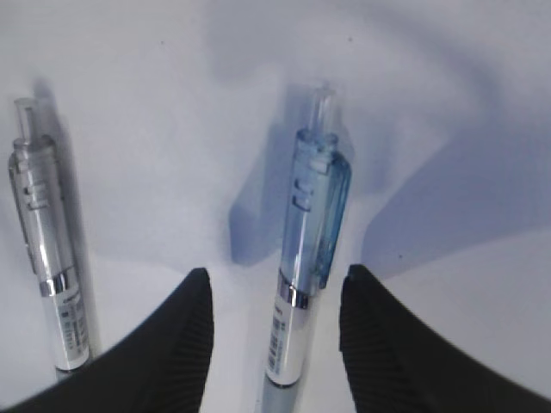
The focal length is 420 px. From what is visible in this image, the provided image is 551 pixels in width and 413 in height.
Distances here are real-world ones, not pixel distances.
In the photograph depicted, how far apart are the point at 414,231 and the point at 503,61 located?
4.8 centimetres

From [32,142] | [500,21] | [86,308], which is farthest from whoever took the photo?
[86,308]

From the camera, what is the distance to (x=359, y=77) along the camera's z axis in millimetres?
103

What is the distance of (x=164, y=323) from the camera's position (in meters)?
0.088

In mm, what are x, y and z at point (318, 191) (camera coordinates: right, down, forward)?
(11, 0, 109)

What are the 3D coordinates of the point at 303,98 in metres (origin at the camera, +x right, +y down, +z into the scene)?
(0.007, -0.023, 0.108)

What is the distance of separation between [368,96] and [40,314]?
13.8 cm

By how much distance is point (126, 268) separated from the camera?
140 millimetres

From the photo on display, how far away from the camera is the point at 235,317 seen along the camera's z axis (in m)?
0.142

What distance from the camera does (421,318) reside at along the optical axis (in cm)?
13.1

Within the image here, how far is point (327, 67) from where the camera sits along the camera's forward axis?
0.103 meters

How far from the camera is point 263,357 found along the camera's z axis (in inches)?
5.82

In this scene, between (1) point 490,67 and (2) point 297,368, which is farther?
(2) point 297,368

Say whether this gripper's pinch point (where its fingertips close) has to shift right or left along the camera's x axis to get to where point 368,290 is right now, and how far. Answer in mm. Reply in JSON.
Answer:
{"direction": "right", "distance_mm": 23}

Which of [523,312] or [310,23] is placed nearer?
[310,23]

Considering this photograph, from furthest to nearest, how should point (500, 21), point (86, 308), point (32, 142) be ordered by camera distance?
point (86, 308) → point (32, 142) → point (500, 21)

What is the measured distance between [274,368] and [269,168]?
0.067 meters

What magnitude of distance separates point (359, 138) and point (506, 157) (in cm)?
3.6

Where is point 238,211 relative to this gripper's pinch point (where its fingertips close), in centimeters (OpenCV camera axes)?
(-1.0, -1.9, 0.4)

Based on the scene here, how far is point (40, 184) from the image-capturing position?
121mm

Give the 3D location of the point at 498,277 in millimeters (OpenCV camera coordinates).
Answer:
(63, 25, 121)

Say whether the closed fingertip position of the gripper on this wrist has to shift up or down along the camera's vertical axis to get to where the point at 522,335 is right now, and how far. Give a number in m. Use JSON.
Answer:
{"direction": "down", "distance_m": 0.018}

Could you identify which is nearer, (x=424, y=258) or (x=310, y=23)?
(x=310, y=23)

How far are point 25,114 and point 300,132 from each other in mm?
75

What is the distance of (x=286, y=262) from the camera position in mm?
122

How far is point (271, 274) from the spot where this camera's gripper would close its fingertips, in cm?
1.0

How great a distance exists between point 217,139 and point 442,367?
7.7 centimetres
